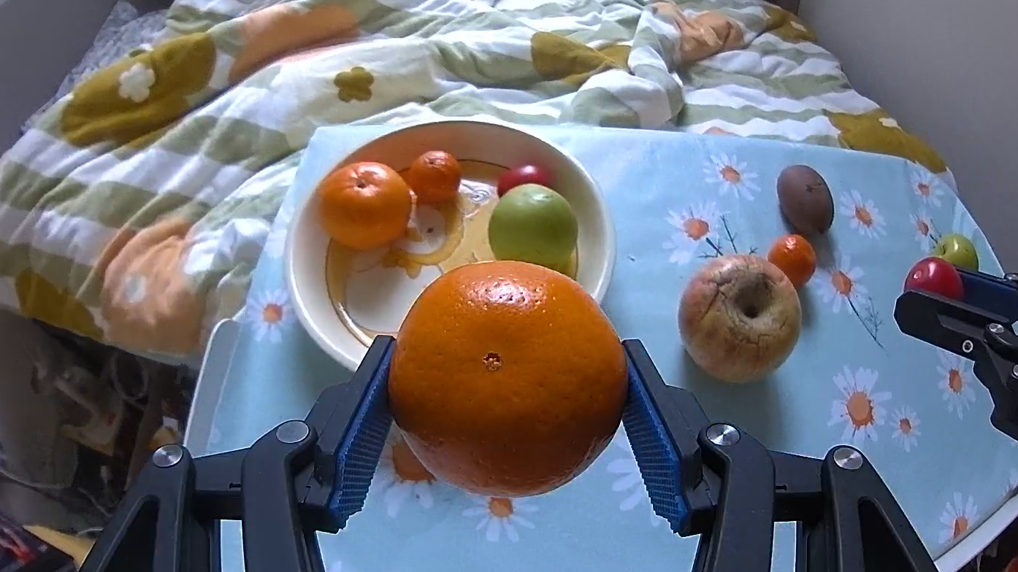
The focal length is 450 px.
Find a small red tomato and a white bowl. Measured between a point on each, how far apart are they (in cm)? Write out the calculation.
Small red tomato: at (518, 171), depth: about 29.9 cm
White bowl: at (385, 293), depth: about 26.9 cm
Gap across the image: about 11.4 cm
Depth gap = 29.9 - 26.9 = 3.0 cm
Total distance = sqrt(gap across the image^2 + depth gap^2) = sqrt(11.4^2 + 3.0^2) = 11.8 cm
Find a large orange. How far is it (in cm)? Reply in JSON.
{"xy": [506, 385], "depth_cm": 8.6}
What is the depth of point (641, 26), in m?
0.757
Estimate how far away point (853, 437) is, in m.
0.208
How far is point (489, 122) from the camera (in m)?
0.322
